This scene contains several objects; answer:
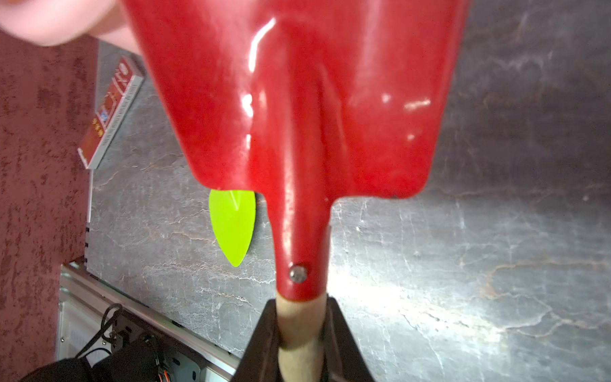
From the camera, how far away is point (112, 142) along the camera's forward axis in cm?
38.2

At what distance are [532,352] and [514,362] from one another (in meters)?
0.01

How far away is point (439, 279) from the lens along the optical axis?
0.20m

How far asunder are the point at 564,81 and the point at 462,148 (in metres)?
0.07

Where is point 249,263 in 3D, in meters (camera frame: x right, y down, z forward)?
(-0.067, 0.080, 0.273)

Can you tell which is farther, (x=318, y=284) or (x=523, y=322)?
(x=523, y=322)

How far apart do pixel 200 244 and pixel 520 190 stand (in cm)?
33.6

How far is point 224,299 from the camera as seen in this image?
0.29m

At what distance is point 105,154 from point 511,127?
1.826 feet

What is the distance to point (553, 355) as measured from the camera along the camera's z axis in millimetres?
171

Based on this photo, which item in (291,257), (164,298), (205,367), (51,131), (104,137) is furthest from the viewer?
(51,131)

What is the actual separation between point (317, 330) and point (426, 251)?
0.16m

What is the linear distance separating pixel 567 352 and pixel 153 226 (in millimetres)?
453

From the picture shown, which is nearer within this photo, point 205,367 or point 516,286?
point 516,286

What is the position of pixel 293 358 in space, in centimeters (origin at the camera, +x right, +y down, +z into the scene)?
(-0.4, 5.0, 7.5)

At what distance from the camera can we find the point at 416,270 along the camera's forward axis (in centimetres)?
20.4

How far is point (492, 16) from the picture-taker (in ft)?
0.58

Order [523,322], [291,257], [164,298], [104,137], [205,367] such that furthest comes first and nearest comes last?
[104,137]
[164,298]
[205,367]
[523,322]
[291,257]

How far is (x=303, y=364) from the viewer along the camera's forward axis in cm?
7.5

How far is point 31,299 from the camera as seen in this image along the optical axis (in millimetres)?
430

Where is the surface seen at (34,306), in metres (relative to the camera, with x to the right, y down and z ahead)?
(-0.528, 0.210, 0.435)

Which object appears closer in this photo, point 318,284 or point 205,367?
point 318,284

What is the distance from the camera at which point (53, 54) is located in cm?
40.4
